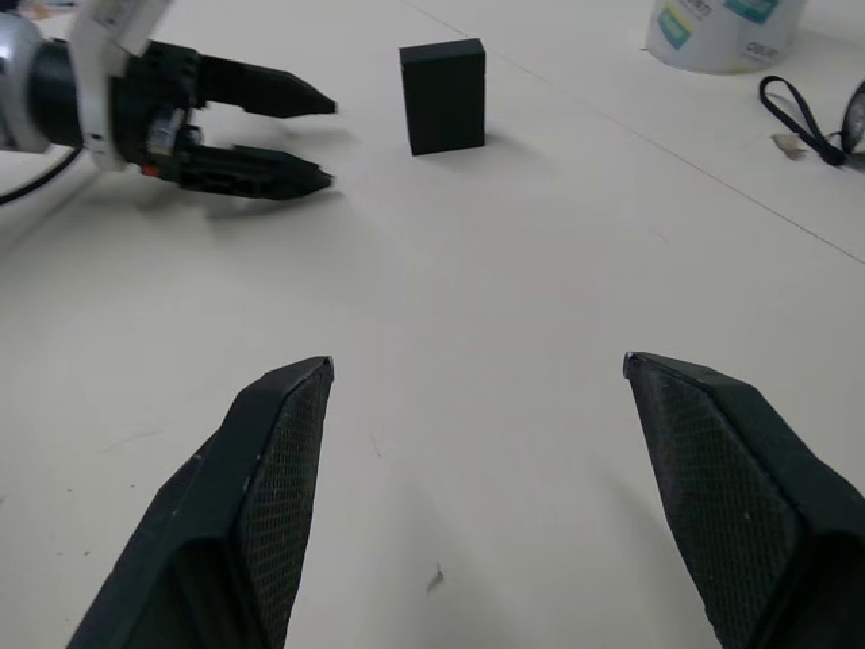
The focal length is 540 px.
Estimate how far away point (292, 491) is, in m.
0.08
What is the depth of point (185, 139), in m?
0.25
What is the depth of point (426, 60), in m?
0.26
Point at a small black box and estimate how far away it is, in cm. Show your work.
Location: (446, 73)
Opposite edges: (441, 44), (453, 148)
Size in the image = sqrt((453 - 441)^2 + (148 - 44)^2) = 105 px
True size ≈ 5.3 cm
Depth = focal length * true size / size in the image = 540 * 5.3 / 105 = 27.3 cm
